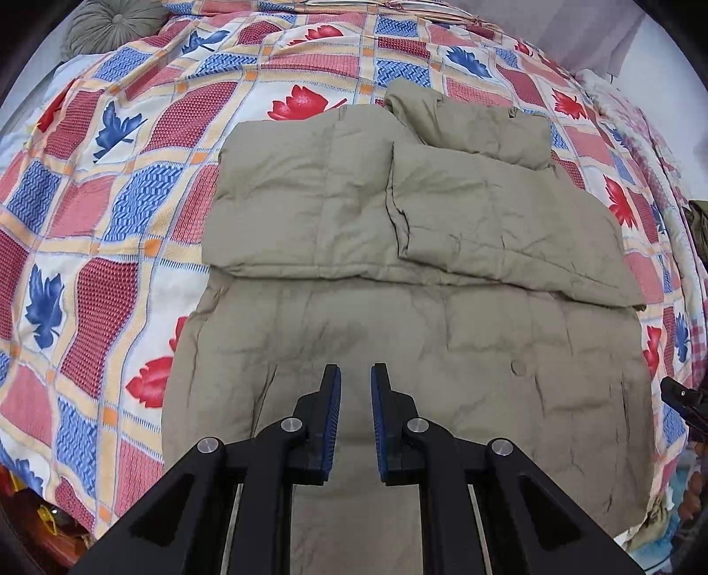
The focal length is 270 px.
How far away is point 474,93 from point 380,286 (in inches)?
16.42

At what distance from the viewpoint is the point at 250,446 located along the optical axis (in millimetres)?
70

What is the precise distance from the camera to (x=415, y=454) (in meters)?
0.070

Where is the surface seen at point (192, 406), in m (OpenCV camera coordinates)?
(-0.115, 0.073, 0.157)

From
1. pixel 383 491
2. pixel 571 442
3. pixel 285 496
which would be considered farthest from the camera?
pixel 571 442

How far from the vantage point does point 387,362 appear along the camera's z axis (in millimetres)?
179

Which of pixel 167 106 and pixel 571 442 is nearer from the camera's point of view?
pixel 571 442

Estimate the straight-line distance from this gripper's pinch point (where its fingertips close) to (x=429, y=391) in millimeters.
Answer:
68

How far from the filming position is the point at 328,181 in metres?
0.210

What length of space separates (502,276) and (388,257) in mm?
102

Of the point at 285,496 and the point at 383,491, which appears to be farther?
the point at 383,491

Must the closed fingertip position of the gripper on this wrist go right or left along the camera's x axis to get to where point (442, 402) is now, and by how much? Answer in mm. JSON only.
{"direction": "right", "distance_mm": 58}

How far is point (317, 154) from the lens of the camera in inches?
8.53

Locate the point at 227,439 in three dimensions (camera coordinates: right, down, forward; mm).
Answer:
(-87, 92, 153)

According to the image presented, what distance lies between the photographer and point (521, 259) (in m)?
0.212

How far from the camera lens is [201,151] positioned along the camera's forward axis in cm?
24.3

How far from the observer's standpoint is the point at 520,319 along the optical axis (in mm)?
208

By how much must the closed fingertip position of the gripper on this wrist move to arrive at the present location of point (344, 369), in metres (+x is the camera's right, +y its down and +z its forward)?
(-0.008, 0.009, 0.045)

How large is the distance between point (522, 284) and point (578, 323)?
91 millimetres

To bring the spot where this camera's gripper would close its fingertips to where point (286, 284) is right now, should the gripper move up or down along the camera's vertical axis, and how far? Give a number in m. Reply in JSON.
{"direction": "up", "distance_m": 0.048}

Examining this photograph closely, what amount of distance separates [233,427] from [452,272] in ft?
0.657

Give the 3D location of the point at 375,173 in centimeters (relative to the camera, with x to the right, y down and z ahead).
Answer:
(1.6, -11.3, 22.1)

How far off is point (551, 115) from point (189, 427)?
750 mm

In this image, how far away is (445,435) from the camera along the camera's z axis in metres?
0.072

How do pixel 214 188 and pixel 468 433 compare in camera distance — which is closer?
pixel 468 433

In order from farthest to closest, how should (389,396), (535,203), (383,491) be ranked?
(535,203)
(383,491)
(389,396)

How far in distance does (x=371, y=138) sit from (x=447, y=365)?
0.716 ft
